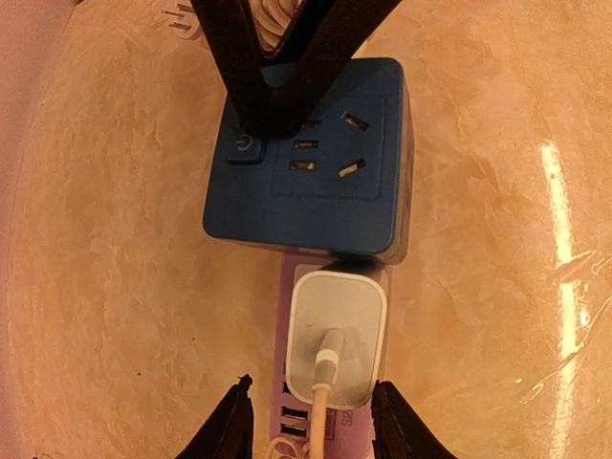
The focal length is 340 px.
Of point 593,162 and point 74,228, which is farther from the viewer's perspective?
point 74,228

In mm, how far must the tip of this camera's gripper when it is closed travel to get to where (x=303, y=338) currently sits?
20

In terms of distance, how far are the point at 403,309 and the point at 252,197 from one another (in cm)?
10.5

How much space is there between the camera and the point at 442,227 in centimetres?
16.4

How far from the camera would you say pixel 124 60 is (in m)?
0.275

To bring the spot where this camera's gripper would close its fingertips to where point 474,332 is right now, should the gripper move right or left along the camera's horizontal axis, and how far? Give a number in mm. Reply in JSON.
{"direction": "right", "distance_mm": 83}

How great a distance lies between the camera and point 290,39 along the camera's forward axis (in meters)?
0.106

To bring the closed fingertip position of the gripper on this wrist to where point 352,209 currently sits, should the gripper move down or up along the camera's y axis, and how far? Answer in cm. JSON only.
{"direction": "up", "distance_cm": 5.6}

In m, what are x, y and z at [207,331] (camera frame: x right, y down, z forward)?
(-0.061, 0.062, 0.195)

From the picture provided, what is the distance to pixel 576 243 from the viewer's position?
13.9cm

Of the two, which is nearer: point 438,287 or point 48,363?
point 438,287

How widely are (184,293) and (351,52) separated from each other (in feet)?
0.588

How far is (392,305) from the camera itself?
0.166 metres

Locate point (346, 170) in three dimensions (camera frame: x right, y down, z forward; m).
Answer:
(0.011, -0.016, 0.090)

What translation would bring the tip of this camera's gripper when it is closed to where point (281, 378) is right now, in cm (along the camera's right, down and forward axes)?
(-1.3, 1.7, 5.1)

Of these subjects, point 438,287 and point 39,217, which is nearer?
point 438,287

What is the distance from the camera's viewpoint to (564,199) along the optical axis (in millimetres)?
144

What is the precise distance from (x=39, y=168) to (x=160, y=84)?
19.7 cm

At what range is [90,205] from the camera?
251 millimetres

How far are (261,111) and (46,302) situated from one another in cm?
31.3

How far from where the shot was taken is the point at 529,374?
13.6 cm

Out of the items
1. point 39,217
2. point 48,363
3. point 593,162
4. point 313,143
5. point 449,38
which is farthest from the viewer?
point 39,217

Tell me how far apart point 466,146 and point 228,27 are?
0.471 ft

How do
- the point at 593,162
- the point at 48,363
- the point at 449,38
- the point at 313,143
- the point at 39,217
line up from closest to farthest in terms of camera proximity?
the point at 313,143 < the point at 593,162 < the point at 449,38 < the point at 48,363 < the point at 39,217

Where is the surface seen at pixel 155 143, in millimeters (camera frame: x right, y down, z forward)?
(-116, -66, 235)

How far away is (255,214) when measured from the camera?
0.315ft

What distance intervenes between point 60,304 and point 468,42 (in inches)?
15.14
